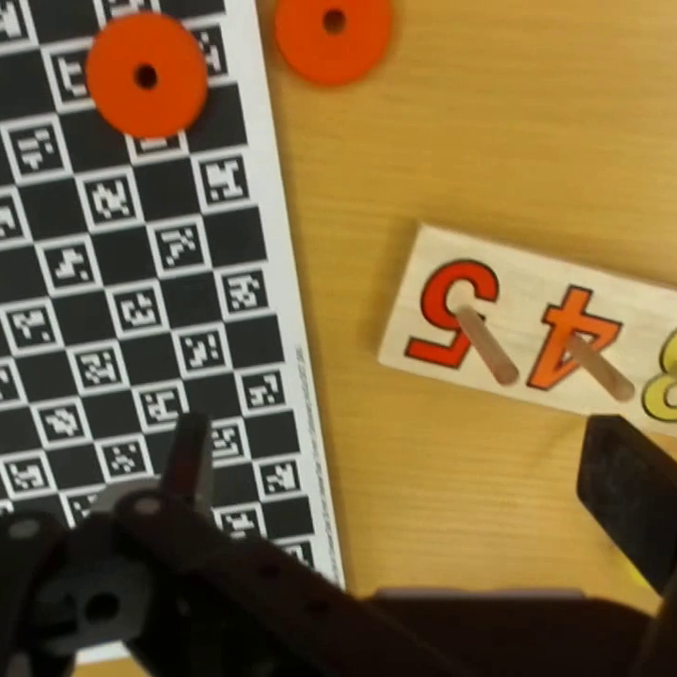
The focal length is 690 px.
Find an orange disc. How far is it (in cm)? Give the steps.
Location: (147, 67)
Edge pixels: (86, 75), (207, 75)
Apparent size = 207 − 86 = 121 px
Physical size ≈ 3.8 cm
Depth = focal length × physical size ÷ apparent size = 690 × 3.8 ÷ 121 = 21.7 cm
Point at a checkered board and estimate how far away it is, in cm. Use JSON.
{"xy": [8, 271], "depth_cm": 24.6}
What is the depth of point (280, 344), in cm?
26.0
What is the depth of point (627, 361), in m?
0.26
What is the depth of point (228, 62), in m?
0.22
